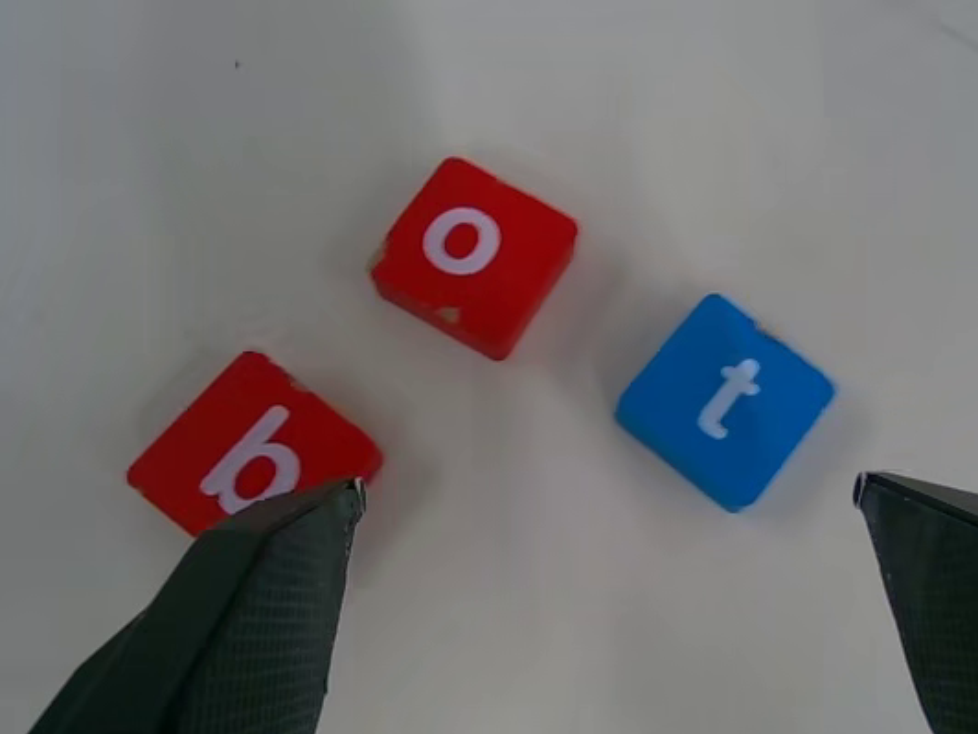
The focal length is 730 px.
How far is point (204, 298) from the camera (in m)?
0.166
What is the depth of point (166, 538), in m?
0.149
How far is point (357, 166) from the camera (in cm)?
17.7
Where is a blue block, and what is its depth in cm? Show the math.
Position in the image: (725, 400)
Endpoints: (658, 351), (789, 453)
Size in the image = sqrt((789 - 658)^2 + (453 - 351)^2) = 166 px
True size ≈ 3.4 cm
Depth = focal length * true size / size in the image = 730 * 3.4 / 166 = 15.0 cm
